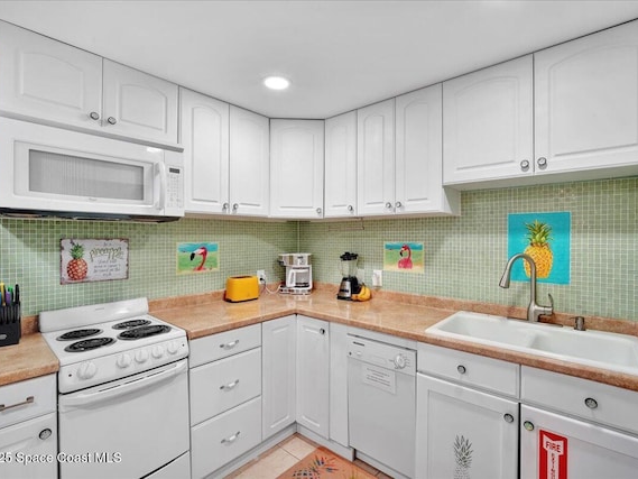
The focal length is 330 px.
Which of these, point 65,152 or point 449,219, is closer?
point 65,152

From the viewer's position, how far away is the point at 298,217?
2.45 m

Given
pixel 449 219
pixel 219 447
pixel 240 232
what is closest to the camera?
pixel 219 447

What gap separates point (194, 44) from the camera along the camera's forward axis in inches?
60.1

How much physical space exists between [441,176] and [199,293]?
1.78m

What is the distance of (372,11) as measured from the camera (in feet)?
4.22

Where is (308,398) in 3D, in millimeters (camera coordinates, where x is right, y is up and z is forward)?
(-61, -1025, 2120)

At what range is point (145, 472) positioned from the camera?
1529mm

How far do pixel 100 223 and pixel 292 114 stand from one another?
1.40 metres

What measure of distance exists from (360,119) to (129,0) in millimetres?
1390

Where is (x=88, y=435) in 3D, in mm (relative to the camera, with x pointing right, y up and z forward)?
(-934, -796, 1364)

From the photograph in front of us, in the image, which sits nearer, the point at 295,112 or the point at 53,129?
the point at 53,129

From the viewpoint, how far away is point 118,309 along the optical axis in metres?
1.93

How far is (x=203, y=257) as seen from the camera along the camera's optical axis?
2.39 meters

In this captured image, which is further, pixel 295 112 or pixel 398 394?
pixel 295 112

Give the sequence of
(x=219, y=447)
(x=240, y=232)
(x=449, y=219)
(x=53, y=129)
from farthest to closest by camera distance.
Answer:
(x=240, y=232)
(x=449, y=219)
(x=219, y=447)
(x=53, y=129)

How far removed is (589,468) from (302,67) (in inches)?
83.0

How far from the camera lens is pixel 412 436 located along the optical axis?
1658mm

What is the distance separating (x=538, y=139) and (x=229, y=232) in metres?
2.05

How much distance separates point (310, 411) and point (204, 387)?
28.8 inches

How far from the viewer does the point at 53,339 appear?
5.19 feet

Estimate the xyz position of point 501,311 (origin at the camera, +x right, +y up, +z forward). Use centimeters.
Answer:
(107, -42, 188)

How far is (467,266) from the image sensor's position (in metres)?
2.04
